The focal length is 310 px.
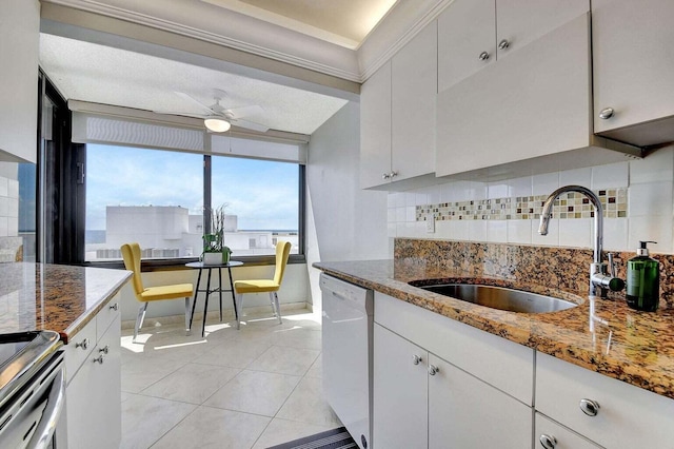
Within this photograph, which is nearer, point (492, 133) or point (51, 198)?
point (492, 133)

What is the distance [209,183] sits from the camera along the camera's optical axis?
3881 millimetres

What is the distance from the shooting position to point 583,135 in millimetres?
884

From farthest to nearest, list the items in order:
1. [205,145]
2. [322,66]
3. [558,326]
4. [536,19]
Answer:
[205,145], [322,66], [536,19], [558,326]

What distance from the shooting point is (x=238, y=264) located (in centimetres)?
350

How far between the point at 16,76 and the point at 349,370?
196 centimetres

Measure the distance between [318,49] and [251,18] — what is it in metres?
0.45

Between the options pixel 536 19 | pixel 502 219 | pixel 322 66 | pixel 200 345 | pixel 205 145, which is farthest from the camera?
pixel 205 145

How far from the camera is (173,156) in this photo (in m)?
3.71

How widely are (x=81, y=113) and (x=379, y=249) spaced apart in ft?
10.9

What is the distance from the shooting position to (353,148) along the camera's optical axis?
310cm

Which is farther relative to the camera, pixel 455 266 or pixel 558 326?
pixel 455 266

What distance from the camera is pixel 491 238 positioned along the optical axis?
5.08ft

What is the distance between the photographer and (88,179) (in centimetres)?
334

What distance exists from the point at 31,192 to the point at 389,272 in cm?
270

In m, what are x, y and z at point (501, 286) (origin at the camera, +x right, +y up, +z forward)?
(0.73, -0.27, 1.36)

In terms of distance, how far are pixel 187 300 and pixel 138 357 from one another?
75 centimetres

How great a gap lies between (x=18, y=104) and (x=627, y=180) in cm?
238

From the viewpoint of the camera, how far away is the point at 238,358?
2613mm

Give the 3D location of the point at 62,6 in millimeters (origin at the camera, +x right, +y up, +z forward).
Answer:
(-1351, 1071, 1513)

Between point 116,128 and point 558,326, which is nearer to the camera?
point 558,326

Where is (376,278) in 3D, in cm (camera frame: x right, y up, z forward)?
(18, -25, 139)

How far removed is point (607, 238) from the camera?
110 centimetres
